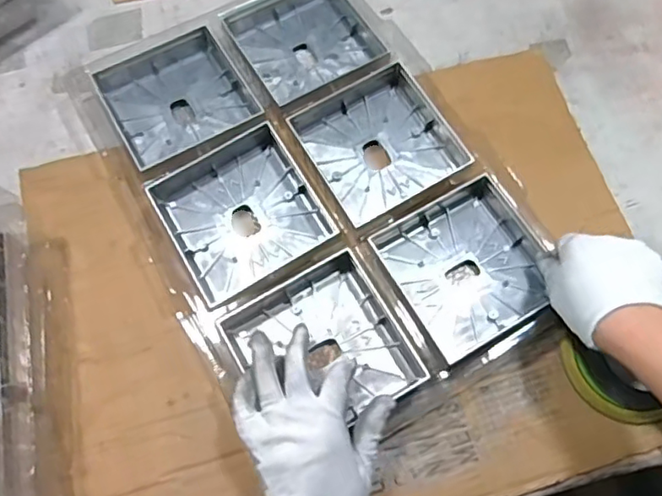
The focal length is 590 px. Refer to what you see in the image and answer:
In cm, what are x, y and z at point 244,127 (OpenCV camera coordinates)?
(-8.7, -12.1, 59.2)

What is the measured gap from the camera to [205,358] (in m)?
0.534

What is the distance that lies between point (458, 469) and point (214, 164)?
36.2 cm

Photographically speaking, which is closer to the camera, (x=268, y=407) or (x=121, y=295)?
(x=268, y=407)

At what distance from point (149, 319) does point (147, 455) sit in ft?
0.394

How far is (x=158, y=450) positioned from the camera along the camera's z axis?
50.8cm

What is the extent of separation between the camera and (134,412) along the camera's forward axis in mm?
521

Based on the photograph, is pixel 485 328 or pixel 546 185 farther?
pixel 546 185

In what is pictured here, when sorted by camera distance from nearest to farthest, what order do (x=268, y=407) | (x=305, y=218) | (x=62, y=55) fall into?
(x=268, y=407)
(x=305, y=218)
(x=62, y=55)

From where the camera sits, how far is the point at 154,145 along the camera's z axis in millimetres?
610

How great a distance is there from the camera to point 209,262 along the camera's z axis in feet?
1.861

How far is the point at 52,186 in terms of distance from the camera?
0.604 metres

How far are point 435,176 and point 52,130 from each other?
1.344ft

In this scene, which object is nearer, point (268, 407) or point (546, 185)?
point (268, 407)

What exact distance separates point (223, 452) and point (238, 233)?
19.9 centimetres

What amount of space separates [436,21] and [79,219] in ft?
1.507

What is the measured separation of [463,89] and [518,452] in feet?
1.228

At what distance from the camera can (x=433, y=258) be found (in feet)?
1.837

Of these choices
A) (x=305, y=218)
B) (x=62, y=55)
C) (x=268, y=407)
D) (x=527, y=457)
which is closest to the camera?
(x=268, y=407)

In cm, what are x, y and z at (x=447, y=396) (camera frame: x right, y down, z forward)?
(10.5, 13.3, 52.9)

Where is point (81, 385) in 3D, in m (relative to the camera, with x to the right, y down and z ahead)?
(-0.223, 0.123, 0.528)

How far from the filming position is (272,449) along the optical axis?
1.447ft

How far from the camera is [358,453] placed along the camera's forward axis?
44.6 cm
